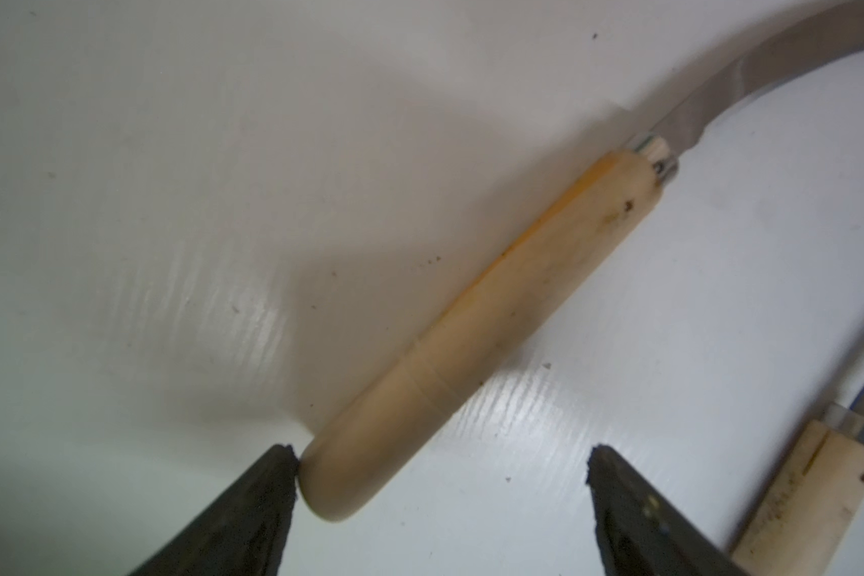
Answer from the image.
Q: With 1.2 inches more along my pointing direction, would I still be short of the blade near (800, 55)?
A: yep
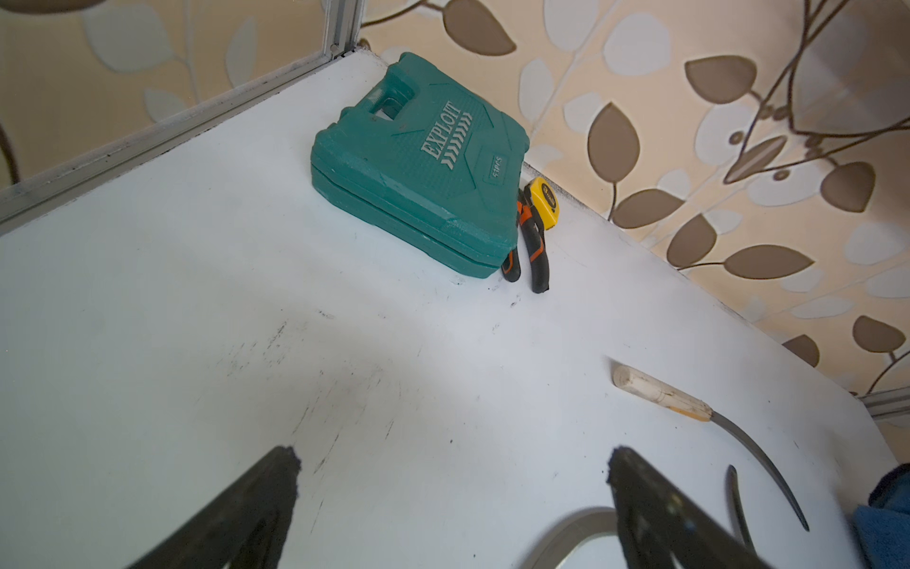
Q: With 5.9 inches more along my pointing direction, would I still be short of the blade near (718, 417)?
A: yep
